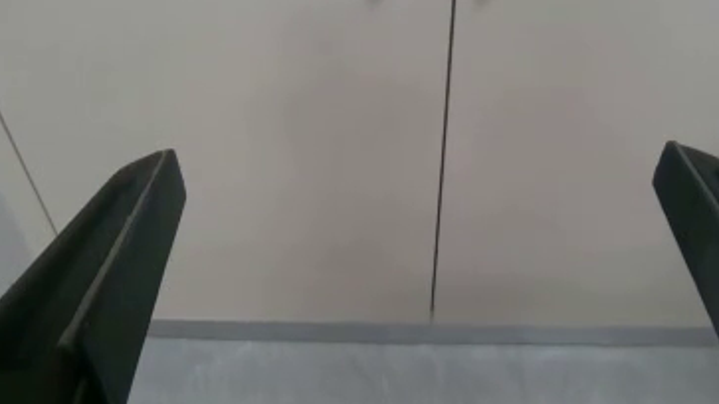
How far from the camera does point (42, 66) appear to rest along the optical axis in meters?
0.553

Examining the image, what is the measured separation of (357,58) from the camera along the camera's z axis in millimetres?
529

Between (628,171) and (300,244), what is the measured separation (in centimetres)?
33.9

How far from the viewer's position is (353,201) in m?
0.646

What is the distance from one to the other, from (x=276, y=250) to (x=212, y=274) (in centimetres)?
8.9

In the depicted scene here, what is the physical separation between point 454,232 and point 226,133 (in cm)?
25.1

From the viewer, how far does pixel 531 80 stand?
1.757ft

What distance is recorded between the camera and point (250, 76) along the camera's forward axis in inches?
21.55

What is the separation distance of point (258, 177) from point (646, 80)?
0.359m

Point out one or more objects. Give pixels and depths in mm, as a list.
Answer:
- double cabinet doors (448, 70): 535 mm

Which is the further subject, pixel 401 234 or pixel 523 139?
pixel 401 234

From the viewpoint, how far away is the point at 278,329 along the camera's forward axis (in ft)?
2.889

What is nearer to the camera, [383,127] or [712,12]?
[712,12]

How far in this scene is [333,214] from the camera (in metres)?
0.661

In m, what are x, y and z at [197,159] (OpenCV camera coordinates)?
(-0.153, -0.041, 0.615)

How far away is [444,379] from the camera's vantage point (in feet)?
2.791

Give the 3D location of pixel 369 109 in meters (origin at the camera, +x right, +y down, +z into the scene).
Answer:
(0.009, -0.081, 0.566)
